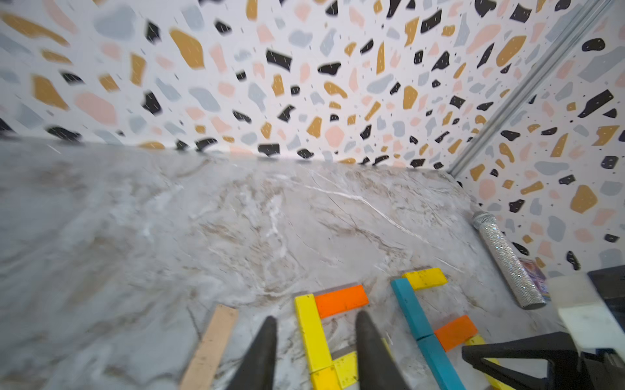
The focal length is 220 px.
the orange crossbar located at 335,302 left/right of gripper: right
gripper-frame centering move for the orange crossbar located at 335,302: right 41 millimetres / down 191 millimetres
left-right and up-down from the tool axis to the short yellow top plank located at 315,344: right 10 millimetres / down 200 millimetres
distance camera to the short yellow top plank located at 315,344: 290 millimetres
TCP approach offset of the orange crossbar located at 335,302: 172 millimetres
